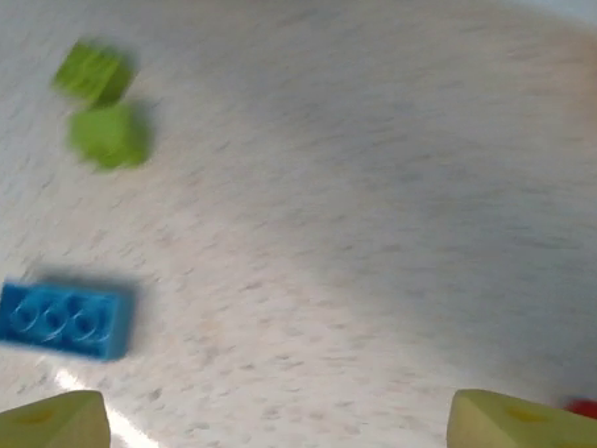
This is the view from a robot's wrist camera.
- Measure the blue brick at (63, 319) to pixel (467, 88), straight line.
- 233 millimetres.
- How far is pixel (554, 298) from pixel (191, 282)?
- 172 millimetres.
- How far into the scene is pixel (505, 145), counting from the camera?
- 258 millimetres.
